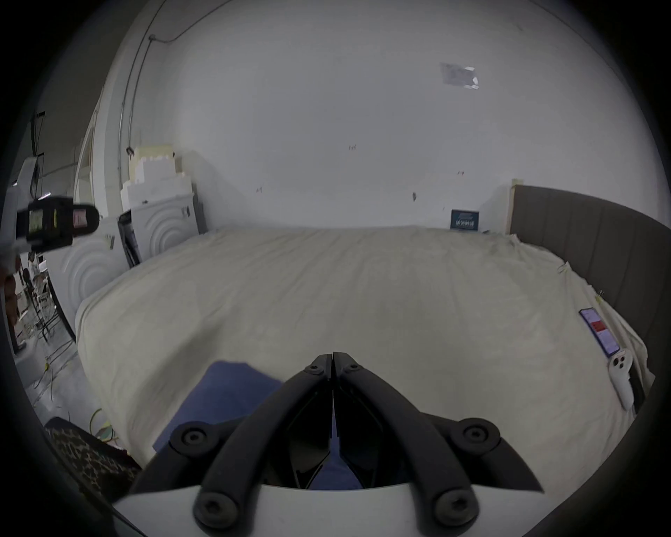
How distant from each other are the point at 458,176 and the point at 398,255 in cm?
70.5

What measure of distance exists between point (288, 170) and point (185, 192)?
88.5cm

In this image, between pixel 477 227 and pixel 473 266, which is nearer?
pixel 473 266

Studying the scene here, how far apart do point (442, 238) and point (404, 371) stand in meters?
0.708

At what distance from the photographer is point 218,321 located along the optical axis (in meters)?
0.351

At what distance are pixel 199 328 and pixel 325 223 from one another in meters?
0.966

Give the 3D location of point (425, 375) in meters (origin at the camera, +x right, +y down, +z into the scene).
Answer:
(0.123, 0.145, 0.229)

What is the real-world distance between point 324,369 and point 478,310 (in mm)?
383

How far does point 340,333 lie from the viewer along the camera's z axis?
321 mm

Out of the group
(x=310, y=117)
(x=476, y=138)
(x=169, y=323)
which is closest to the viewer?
(x=169, y=323)

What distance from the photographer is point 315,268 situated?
56.1cm

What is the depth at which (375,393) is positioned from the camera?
0.213 feet

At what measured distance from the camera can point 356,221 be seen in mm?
1132

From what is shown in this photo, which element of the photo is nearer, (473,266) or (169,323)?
(169,323)

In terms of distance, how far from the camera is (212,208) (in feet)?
4.474

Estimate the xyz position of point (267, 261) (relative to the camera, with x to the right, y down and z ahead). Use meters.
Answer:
(-0.227, -0.026, 0.634)

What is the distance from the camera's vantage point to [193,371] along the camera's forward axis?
0.766 feet

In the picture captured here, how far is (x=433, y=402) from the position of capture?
19.0cm

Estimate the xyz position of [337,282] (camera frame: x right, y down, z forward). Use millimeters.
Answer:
(3, 33, 479)

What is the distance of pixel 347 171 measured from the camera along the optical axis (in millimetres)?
1031

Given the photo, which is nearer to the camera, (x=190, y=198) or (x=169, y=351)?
(x=169, y=351)

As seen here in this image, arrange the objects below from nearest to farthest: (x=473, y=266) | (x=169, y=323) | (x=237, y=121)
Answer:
(x=169, y=323), (x=473, y=266), (x=237, y=121)

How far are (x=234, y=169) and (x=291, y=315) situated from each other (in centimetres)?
131.1
